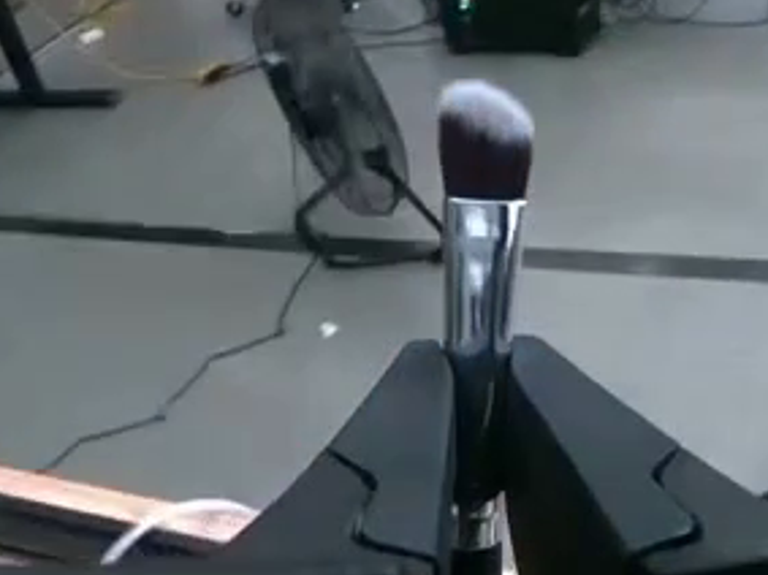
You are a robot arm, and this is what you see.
**What width must the gripper clear to close on the thin dark brush at pixel <481, 115>? Round it.**
1cm

**How far away from the viewer does the thin dark brush at pixel <481, 115> sit? Round it.**
10cm

